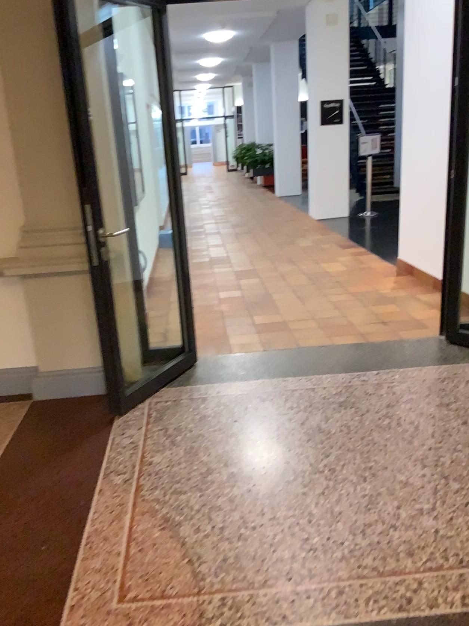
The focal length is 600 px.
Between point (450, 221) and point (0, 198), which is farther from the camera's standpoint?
point (450, 221)

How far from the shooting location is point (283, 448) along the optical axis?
2985mm

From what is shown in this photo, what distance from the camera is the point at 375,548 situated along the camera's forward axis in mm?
2218

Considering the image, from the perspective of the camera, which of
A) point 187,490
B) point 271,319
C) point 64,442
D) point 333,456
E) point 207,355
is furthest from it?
point 271,319

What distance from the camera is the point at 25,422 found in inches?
135

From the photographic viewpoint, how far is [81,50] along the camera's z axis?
10.9 feet

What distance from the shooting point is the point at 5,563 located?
2240mm

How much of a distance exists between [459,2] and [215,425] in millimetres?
2901

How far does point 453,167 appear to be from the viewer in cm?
379

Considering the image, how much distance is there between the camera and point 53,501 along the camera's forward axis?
103 inches

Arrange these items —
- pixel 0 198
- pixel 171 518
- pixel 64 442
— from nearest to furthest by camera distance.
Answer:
pixel 171 518, pixel 64 442, pixel 0 198

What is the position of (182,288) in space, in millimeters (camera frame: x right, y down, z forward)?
(-339, -158, 3858)

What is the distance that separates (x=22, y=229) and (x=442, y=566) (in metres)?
2.82

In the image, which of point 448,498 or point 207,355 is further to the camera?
point 207,355

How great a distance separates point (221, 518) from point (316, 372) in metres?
1.65

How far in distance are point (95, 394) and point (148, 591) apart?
1828 millimetres

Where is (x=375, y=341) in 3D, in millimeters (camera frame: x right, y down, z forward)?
(1021, 209, 4348)

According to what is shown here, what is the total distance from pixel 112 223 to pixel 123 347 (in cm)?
87

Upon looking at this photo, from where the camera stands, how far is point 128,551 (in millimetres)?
2271

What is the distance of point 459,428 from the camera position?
308 centimetres

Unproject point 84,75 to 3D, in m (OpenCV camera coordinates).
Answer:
(-0.85, -1.33, 3.35)

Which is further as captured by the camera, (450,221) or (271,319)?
(271,319)

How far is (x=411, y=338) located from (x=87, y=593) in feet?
9.86
